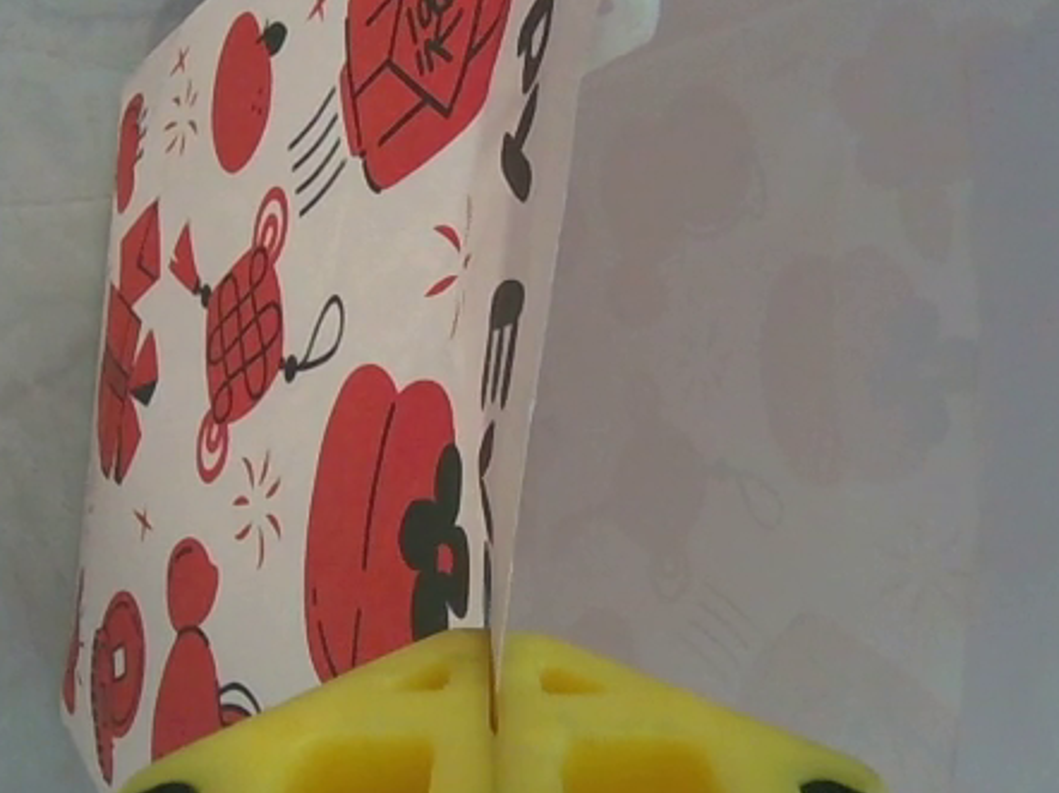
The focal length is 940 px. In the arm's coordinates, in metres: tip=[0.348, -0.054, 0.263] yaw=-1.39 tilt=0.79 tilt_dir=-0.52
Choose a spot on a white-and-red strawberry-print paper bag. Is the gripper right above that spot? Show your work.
White-and-red strawberry-print paper bag: at (339, 202)
Where the gripper would land: (324, 616)
Offset right in the picture: about 0.007 m
Offset up in the picture: about 0.062 m
Picture right, in the arm's axes = (cos(yaw), sin(yaw)) = (cos(-1.39), sin(-1.39)) = (0.180, -0.984)
Picture up, in the arm's axes = (-sin(yaw), cos(yaw)) = (0.984, 0.180)
Move = offset right * picture right + offset up * picture up = 0.007 * (0.180, -0.984) + 0.062 * (0.984, 0.180) = (0.062, 0.004) m
Goal = tip + move = (0.348, -0.054) + (0.062, 0.004) = (0.410, -0.050) m
Distance to move = sqrt(0.062^2 + 0.004^2) = 0.062 m
Lined up (within 0.02 m)? 0.062 >= 0.02, so no
